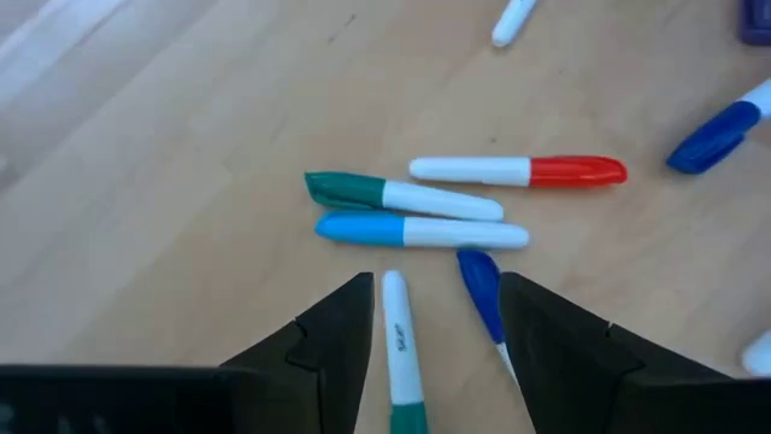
**From the camera's view, if a tape measure were pulled out from the red-capped marker @ column 519, row 171 to reach the gripper, which way would it extend, right or left?**
Left

**Shifting the red-capped marker @ column 519, row 171 which way, right or left in the camera view, would widen the horizontal gap between it and the green-capped marker @ column 398, row 197?**
Right

